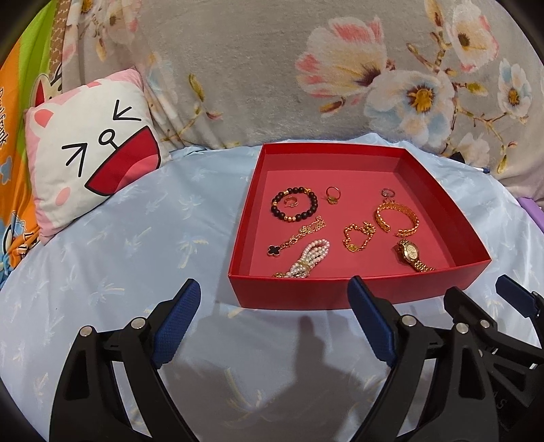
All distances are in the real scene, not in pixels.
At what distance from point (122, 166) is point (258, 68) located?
33.3 cm

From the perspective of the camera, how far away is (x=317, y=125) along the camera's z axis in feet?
1.332

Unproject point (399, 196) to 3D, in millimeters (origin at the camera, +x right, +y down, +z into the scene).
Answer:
(188, -36, 267)

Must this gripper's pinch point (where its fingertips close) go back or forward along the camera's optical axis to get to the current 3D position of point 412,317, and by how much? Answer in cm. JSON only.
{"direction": "back", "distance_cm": 6.5}

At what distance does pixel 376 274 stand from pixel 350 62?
1.201ft

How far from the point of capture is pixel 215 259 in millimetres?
207

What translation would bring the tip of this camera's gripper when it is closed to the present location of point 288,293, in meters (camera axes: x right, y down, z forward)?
(0.012, 0.016, 0.008)

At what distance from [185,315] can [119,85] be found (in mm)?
533

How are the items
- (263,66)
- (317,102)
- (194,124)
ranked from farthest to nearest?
(194,124) → (317,102) → (263,66)

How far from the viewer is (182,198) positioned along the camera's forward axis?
11.73 inches

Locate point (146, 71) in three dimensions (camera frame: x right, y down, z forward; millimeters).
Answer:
(-324, -384, 361)

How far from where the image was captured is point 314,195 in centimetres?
26.9

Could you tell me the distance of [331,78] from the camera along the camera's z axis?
321 mm

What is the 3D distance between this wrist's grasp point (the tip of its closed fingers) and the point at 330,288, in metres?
0.041

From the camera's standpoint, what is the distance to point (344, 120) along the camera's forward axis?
38.5 cm

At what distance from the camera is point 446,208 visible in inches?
7.52

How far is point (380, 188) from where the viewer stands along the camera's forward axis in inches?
11.17

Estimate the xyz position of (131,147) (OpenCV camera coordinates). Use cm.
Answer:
(-28.9, -15.0, 34.0)

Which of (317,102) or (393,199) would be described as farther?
(317,102)

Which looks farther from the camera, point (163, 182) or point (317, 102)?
point (317, 102)

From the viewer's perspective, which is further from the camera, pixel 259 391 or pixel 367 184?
pixel 367 184

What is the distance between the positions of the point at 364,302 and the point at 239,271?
99 mm

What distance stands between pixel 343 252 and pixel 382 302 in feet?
0.407

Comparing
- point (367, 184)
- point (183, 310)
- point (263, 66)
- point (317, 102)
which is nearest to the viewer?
point (183, 310)

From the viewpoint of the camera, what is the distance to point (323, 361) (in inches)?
4.78

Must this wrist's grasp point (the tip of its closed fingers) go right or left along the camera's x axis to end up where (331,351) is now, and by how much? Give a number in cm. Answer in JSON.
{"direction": "right", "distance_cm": 4.4}

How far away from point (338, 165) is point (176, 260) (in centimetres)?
27.5
